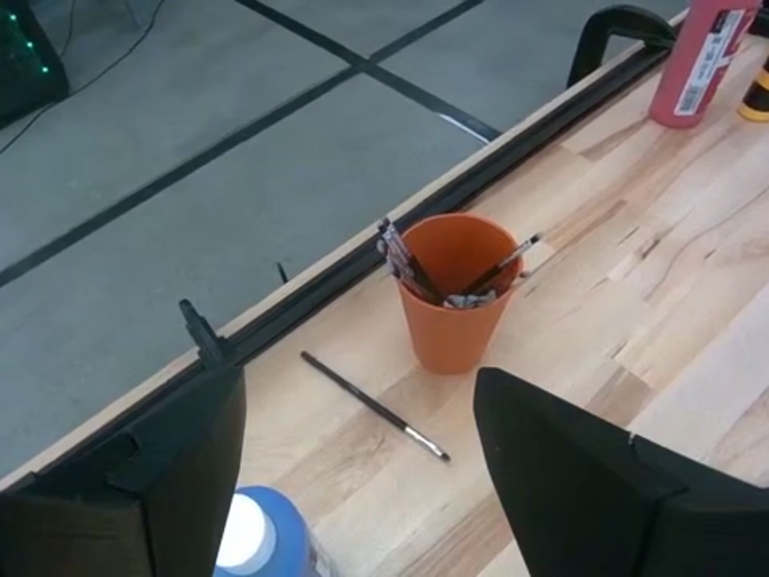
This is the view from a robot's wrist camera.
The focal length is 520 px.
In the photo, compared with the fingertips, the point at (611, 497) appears lower.
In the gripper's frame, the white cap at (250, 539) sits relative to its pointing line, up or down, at 0.10 m down.
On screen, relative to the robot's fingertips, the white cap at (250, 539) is lower.
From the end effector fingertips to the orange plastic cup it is 0.27 m.
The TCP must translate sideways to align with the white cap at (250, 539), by 0.04 m left.
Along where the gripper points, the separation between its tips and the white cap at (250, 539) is 0.06 m.
